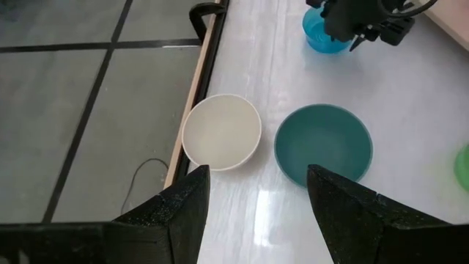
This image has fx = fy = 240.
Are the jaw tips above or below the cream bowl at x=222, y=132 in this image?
below

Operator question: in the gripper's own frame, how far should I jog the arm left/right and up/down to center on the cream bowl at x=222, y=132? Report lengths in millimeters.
left by 42, down by 108

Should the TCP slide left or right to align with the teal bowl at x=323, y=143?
right

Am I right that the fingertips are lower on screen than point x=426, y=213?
no

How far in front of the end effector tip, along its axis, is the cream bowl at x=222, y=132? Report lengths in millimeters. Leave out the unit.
370

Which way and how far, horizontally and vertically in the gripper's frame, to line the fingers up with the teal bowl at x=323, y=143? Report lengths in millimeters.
right by 153, down by 113

